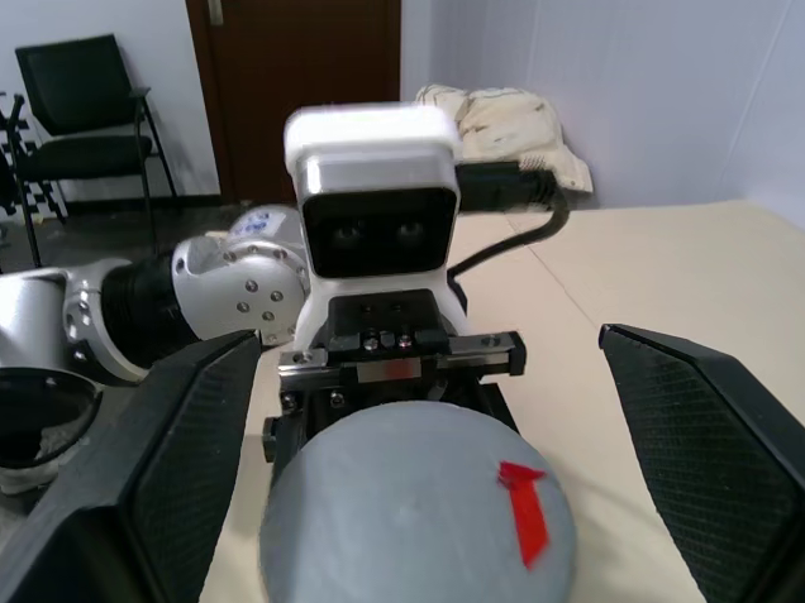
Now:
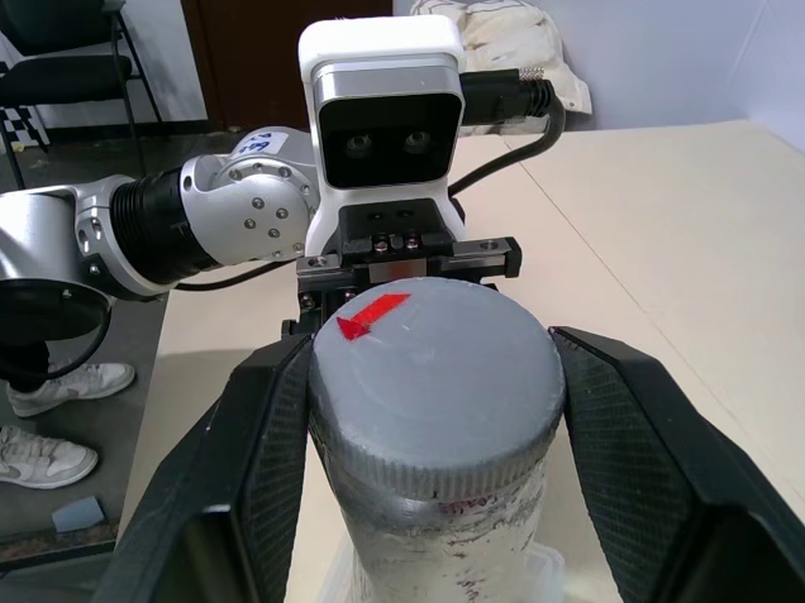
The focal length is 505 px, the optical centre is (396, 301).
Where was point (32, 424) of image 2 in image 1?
[17, 501]
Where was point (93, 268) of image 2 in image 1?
[78, 355]
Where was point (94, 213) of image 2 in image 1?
[83, 297]
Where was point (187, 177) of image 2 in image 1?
[180, 260]
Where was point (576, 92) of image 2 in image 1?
[576, 172]
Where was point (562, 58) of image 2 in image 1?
[561, 140]
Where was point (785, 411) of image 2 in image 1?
out of view
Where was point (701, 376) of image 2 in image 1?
hidden
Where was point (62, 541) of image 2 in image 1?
out of view
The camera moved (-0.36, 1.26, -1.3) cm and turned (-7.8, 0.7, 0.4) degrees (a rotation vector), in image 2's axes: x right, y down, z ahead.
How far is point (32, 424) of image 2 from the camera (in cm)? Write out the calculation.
Same point in image 1: (17, 501)
Lens distortion: small
Without the rotation = (17, 501) rotated by (7.8, -0.7, -0.4) degrees = (25, 429)
Shift in x = 25 - 32 = -7 px, too small to triangulate
Depth ~ 118.0 cm
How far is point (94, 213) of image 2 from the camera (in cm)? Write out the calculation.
Same point in image 1: (83, 297)
Lens distortion: small
Without the rotation = (83, 297) rotated by (7.8, -0.7, -0.4) degrees = (71, 230)
Shift in x = 71 - 94 = -23 px
Pixels from centre = 71 - 396 = -325 px
Depth = (focal length * move right - pixels from centre * move ahead) / shift = (505 * (-0.36) - (-325) * (-1.3)) / (-23) = (-181.8 - 422.5) / (-23) = -604.3 / (-23) = 26.3 cm
